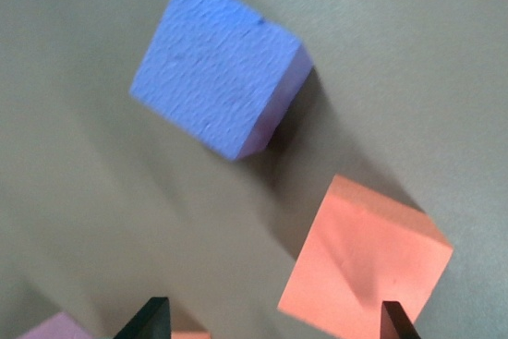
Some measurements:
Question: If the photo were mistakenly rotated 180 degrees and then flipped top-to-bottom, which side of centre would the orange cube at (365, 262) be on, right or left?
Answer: left

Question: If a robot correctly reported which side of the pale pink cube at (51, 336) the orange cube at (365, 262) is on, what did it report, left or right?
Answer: right

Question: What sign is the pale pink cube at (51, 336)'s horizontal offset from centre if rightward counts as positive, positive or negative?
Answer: negative

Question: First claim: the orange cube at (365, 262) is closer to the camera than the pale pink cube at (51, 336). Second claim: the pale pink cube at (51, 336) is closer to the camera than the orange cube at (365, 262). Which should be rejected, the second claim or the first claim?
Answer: the second claim

